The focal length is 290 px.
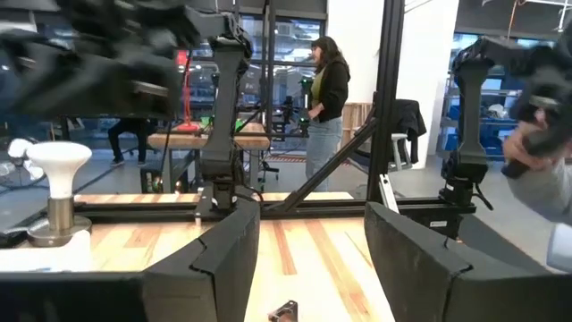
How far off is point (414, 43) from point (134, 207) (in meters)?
3.728

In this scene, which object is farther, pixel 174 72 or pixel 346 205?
pixel 346 205

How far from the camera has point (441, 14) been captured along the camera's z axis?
3420mm

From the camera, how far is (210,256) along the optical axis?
65mm

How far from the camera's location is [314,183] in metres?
0.657

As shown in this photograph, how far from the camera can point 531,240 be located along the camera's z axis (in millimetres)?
2240

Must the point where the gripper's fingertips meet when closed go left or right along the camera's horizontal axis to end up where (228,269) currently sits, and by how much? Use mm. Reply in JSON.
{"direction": "left", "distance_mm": 24}

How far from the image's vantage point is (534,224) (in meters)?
2.516

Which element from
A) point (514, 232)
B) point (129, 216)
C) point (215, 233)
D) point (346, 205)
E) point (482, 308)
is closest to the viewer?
point (482, 308)

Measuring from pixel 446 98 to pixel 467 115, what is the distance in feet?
11.669

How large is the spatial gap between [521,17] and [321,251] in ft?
16.058

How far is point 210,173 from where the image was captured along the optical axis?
626 millimetres

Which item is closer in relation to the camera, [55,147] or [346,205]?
[55,147]

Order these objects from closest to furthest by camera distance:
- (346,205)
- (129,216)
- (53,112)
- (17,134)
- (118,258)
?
(53,112)
(118,258)
(129,216)
(346,205)
(17,134)

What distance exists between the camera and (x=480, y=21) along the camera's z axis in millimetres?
3770

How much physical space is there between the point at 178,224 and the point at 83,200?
0.257 meters

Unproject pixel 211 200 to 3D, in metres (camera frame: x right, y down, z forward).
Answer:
(-0.179, 0.087, 0.679)

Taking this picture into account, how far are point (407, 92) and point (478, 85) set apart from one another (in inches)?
124.93

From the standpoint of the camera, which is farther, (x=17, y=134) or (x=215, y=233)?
(x=17, y=134)

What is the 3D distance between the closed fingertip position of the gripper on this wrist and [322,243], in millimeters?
472

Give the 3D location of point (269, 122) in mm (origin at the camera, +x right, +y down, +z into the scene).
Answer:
(-142, -321, 2245)

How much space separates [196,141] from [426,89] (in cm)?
303.4

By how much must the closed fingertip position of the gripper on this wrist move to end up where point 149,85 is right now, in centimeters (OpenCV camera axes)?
(-14.9, -9.7, 17.9)

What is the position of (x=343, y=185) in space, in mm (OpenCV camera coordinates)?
(567, 223, 2948)

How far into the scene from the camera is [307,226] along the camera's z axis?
2.068 feet

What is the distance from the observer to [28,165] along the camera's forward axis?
291.4 cm

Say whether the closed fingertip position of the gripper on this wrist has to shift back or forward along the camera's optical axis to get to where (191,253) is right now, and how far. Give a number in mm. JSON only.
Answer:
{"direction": "back", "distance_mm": 44}
